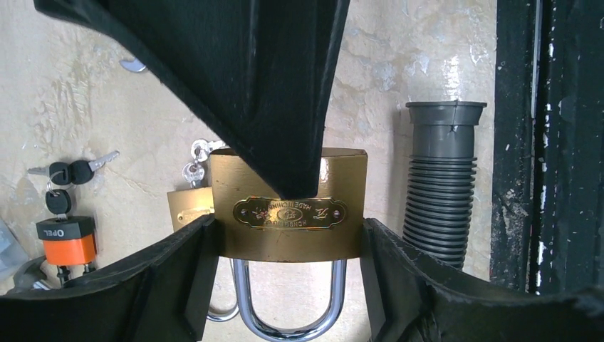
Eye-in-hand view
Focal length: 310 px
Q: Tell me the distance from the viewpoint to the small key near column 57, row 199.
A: Roughly 28.1 centimetres.
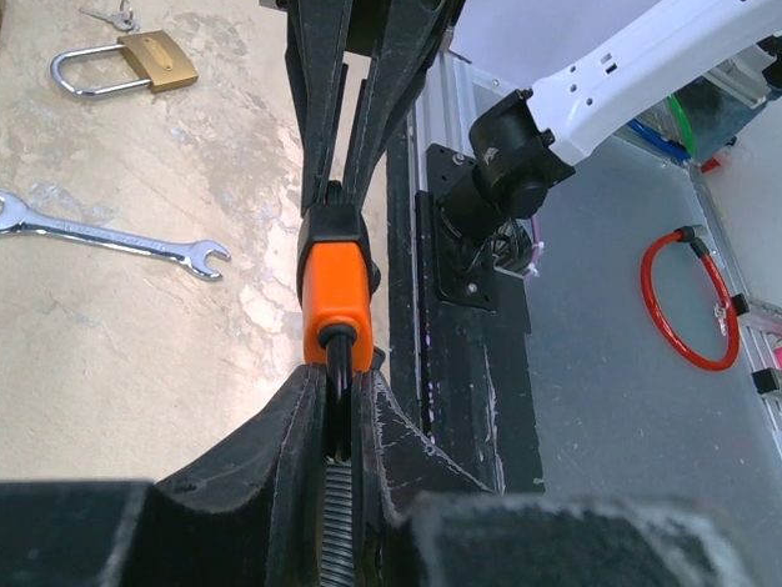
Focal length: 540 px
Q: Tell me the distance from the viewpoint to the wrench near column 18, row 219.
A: Roughly 36.3 centimetres.
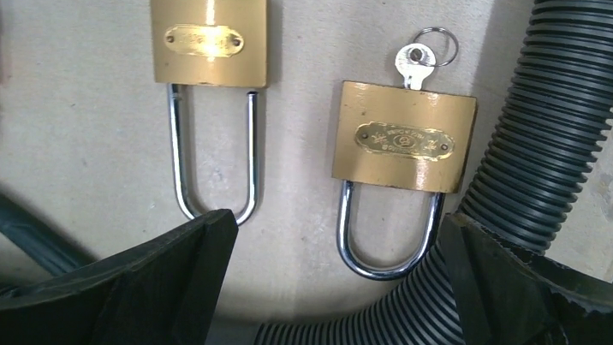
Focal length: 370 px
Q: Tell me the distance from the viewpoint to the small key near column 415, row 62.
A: Roughly 18.5 centimetres.
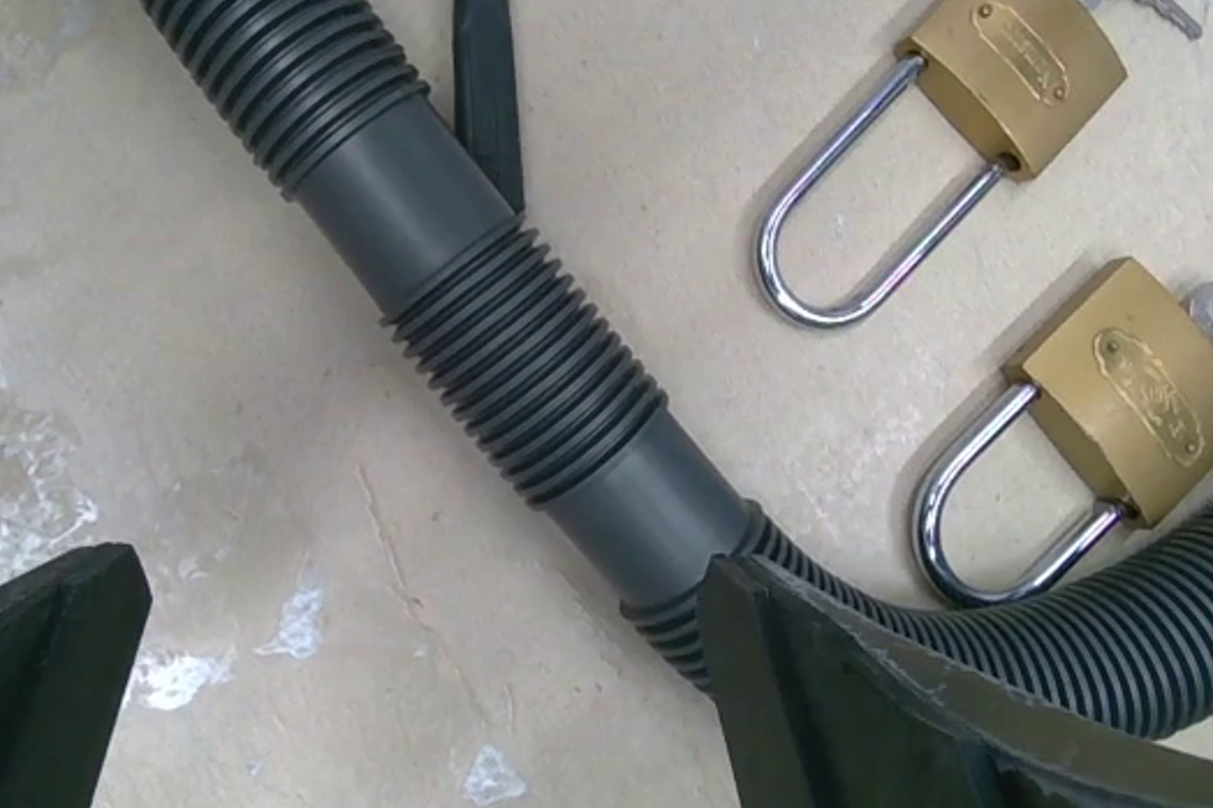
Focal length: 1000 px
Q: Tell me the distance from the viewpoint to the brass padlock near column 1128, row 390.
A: Roughly 29.2 centimetres.
